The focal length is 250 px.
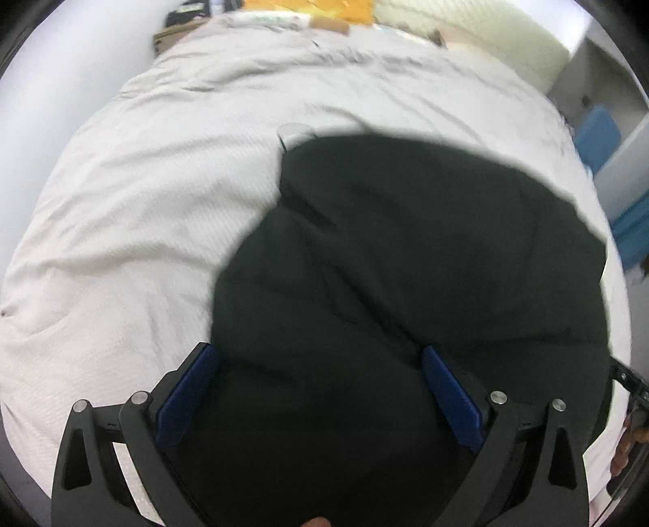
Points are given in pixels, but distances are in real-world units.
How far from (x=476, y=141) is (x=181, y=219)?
539 mm

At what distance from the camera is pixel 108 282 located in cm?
21.6

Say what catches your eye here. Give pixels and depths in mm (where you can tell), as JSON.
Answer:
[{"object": "white bed", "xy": [142, 202], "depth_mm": 247}, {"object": "wall", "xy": [61, 81]}, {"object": "large black padded jacket", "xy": [405, 259]}]

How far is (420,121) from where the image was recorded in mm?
382

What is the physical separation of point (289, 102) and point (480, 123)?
446 mm

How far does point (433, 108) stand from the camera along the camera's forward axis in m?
0.41

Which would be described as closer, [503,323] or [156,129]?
[503,323]

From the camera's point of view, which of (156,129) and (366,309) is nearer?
(366,309)

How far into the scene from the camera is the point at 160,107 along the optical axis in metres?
0.34

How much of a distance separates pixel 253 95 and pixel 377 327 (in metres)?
0.44

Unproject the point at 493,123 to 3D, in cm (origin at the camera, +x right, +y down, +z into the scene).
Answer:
(44.4, -37.7, 44.2)

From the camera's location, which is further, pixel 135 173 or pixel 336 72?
pixel 336 72

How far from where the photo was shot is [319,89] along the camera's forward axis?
38.2cm

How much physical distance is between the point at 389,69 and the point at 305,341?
0.66m

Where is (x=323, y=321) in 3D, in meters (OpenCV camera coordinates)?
(0.002, 0.026, 0.127)

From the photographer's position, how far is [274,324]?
0.12 metres

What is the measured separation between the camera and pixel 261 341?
0.393 ft

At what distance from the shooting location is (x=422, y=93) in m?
0.43
